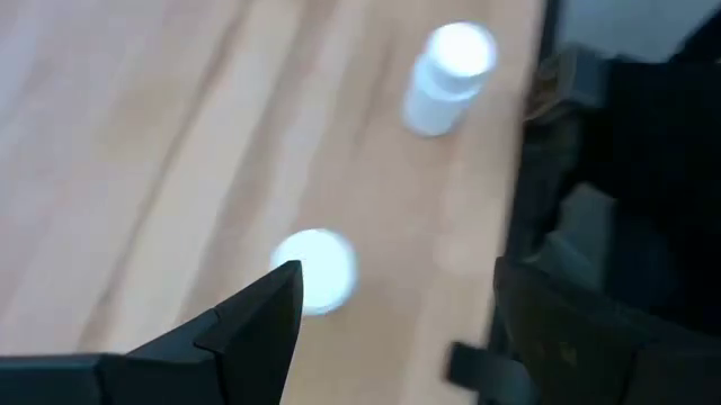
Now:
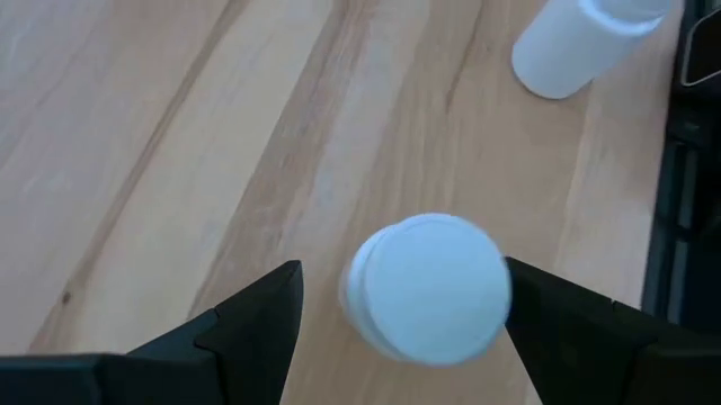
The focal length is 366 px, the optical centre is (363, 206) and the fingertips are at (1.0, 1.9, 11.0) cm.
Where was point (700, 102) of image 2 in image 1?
[540, 127]
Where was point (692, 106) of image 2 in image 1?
[535, 132]
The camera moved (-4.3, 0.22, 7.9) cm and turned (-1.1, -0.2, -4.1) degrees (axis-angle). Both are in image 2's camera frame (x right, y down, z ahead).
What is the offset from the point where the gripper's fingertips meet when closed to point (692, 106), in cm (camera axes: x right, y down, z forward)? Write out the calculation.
In image 1: (535, 132)
Lens distortion: small
With the camera's turn undone = (535, 132) rotated by (1.1, 0.2, 4.1) degrees = (542, 137)
Disparity in x = 542 - 692 = -150 px
Pixels from centre = 542 - 363 = 179 px
Depth = (focal length * move right - pixels from centre * move ahead) / disparity = (366 * (-4.3) - 179 * 7.9) / (-150) = (-1573.8 - 1414.1) / (-150) = -2987.9 / (-150) = 19.9 cm
Right of the camera ~ 18.1 cm
Down from the camera ~ -5.5 cm
Offset = (right, down, depth) - fingertips = (18.1, -5.5, 19.9) - (1.0, 1.9, 11.0) = (17.1, -7.4, 8.9) cm
Is that point where the fingertips would close? no
